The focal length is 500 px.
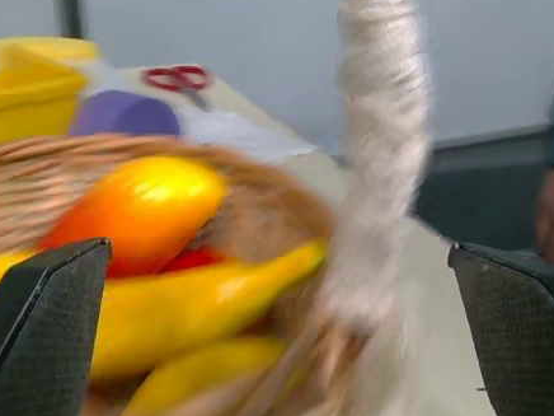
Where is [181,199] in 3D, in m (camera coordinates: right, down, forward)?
(-0.044, -0.004, 0.229)

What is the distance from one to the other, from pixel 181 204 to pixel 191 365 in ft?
0.250

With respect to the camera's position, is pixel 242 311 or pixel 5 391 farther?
pixel 242 311

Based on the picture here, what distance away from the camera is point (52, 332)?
0.070 metres

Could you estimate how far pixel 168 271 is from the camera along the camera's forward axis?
0.790ft

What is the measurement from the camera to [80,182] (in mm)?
270

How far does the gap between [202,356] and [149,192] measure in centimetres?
7.9

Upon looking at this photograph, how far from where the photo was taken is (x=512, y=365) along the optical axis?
0.083 meters

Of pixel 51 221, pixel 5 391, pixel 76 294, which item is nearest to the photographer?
pixel 5 391

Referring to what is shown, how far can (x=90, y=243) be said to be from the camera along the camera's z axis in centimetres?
9.3

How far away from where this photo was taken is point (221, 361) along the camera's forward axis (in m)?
0.188

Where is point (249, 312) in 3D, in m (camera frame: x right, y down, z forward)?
(-0.011, 0.043, 0.204)

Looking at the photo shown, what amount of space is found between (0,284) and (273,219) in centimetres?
20.2

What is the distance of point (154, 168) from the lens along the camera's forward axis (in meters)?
0.230

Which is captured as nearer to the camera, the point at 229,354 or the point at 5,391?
the point at 5,391

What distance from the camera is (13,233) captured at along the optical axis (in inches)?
9.75

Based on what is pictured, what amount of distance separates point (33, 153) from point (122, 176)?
0.222 ft

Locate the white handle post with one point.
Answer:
[379,122]
